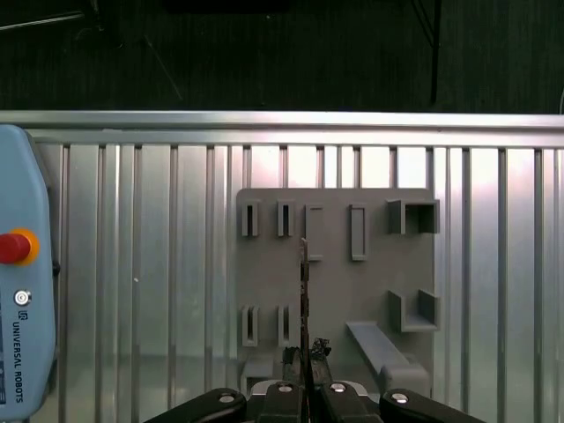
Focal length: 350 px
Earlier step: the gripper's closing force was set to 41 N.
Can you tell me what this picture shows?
A robot gripper points over a grey board with raised holders on a ridged metal table, with a light blue Universal Robots pendant at the left and a dark area beyond the table.
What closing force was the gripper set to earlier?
The gripper's closing force was set to 41 N.
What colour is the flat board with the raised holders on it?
Grey
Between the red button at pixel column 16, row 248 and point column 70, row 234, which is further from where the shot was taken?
Point column 70, row 234.
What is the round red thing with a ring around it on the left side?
It looks like an emergency stop button on a robot's control pendant.
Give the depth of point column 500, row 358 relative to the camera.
~0.38 m.
